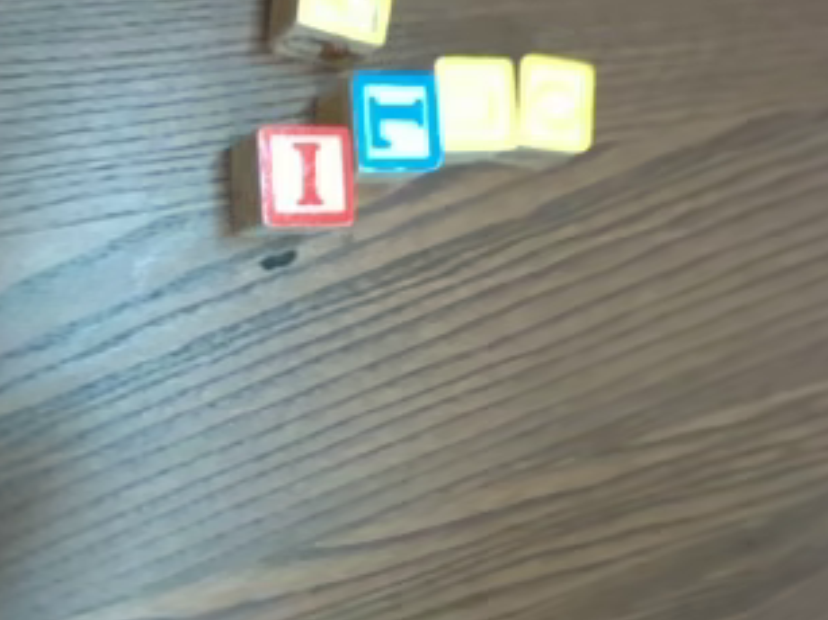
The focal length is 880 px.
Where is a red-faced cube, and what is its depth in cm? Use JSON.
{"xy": [295, 165], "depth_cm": 26.3}
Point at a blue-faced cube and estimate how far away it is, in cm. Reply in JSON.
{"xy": [384, 103], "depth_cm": 27.3}
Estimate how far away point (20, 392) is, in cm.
26.7
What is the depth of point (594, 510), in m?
0.352
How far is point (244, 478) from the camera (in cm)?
29.6
